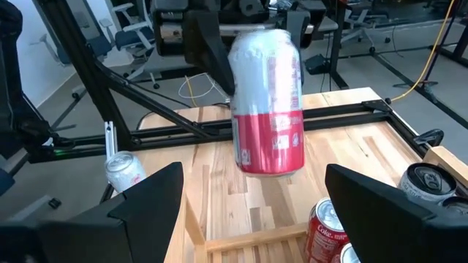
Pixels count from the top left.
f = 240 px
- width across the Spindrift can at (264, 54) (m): 0.060
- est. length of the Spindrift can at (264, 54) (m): 0.121
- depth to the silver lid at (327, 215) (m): 0.320
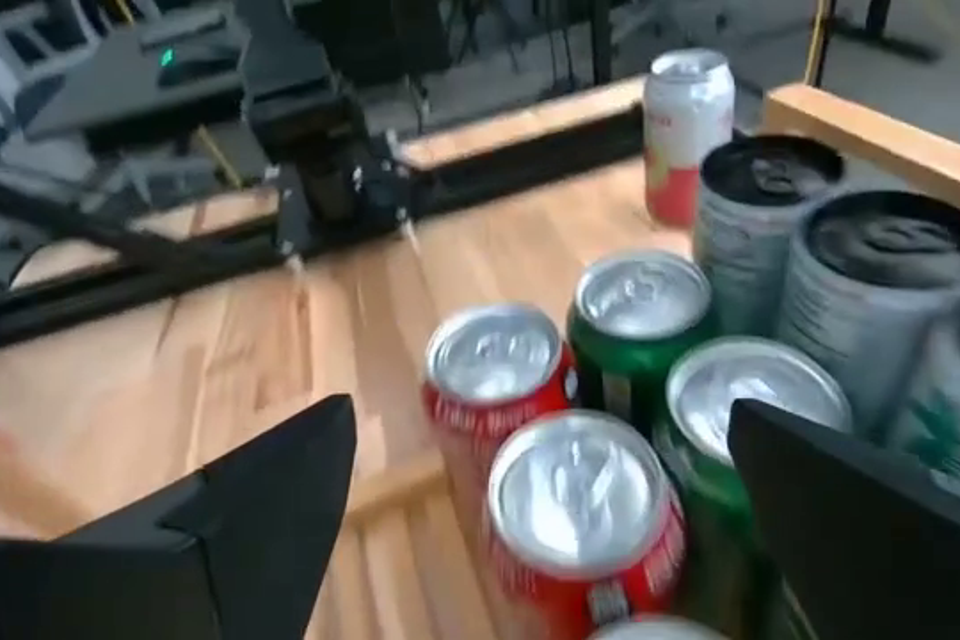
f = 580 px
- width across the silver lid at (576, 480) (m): 0.054
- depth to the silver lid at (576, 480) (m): 0.176
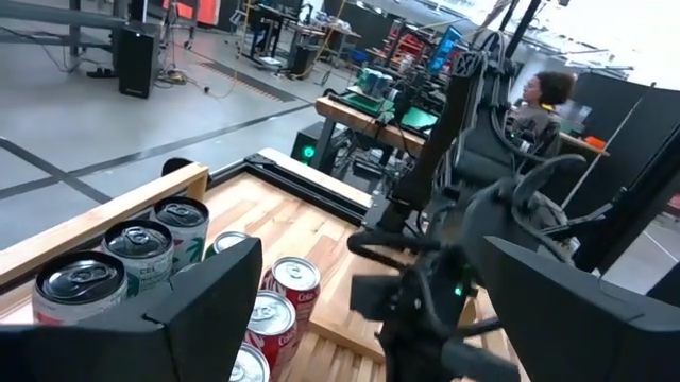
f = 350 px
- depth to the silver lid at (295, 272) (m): 0.393
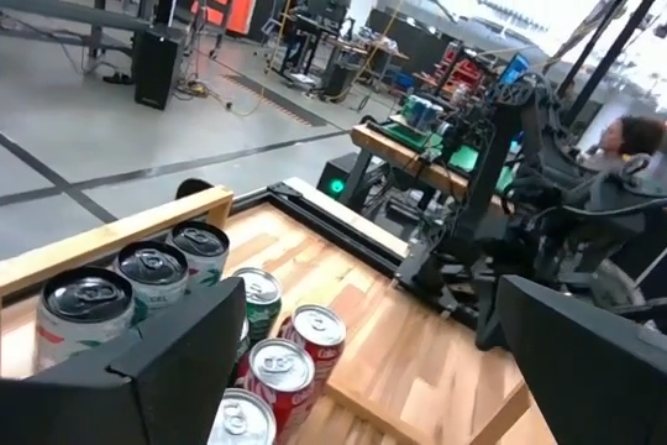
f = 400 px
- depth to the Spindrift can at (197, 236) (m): 0.374
